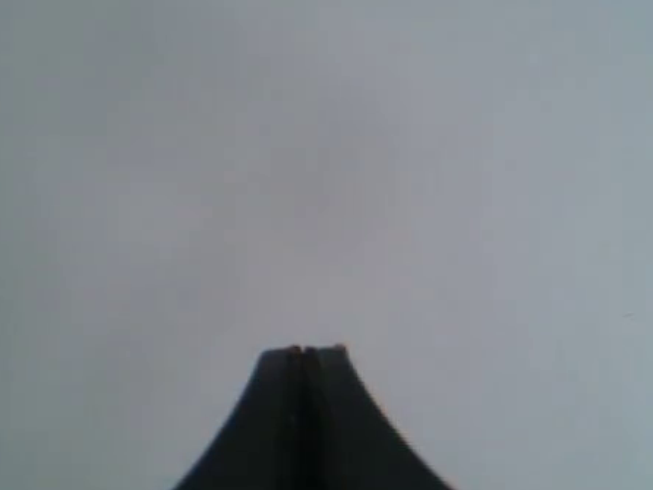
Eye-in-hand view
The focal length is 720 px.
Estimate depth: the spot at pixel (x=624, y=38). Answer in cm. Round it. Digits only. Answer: 42
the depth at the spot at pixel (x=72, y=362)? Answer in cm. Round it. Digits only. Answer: 45
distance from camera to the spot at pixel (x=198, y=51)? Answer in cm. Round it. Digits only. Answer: 42
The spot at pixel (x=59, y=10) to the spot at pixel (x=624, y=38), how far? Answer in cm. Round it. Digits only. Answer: 33
